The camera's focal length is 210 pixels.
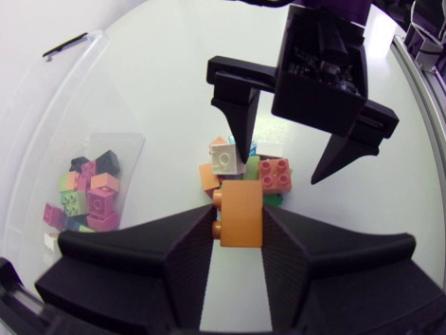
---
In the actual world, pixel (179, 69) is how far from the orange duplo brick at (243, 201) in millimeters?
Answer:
354 millimetres
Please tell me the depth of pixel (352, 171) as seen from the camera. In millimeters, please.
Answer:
243 millimetres
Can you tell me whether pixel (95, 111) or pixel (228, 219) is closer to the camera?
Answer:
pixel (228, 219)
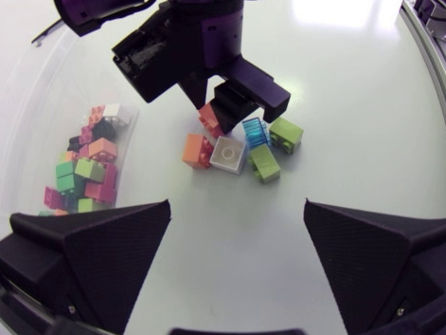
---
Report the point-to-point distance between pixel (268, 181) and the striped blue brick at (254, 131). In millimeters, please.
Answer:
55 millimetres
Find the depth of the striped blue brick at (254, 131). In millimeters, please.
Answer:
219 millimetres
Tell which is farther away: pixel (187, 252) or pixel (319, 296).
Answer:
pixel (187, 252)
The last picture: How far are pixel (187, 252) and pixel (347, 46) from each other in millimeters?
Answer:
363 millimetres
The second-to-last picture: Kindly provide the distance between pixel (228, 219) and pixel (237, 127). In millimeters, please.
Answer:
101 millimetres
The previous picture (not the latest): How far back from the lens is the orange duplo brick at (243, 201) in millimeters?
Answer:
101 millimetres
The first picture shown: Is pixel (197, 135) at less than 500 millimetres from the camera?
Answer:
yep
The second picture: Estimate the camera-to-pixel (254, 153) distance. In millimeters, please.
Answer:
211 millimetres
